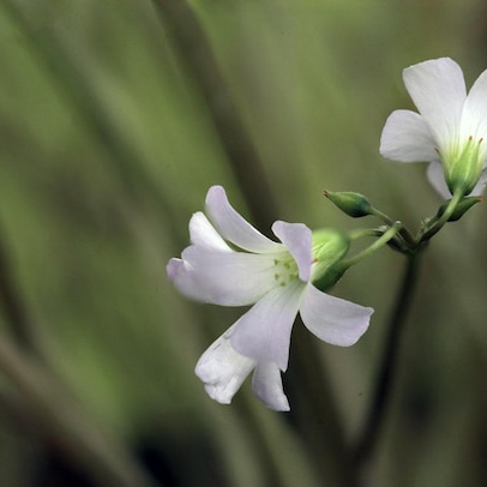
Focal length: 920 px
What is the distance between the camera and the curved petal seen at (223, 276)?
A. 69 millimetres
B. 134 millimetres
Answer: A.
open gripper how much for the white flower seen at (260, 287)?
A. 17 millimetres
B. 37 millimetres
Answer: A.
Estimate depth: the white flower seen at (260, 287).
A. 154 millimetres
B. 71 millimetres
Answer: B.
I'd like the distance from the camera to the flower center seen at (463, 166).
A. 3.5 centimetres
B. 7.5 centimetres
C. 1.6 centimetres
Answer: B.
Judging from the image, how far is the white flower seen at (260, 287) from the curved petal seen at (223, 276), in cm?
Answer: 0.4 centimetres
